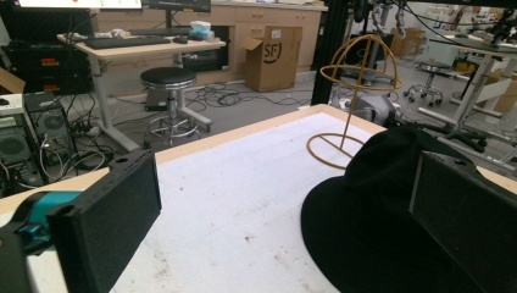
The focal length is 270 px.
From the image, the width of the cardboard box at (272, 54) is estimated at 0.57 m.
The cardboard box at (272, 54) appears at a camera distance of 2.83 m.
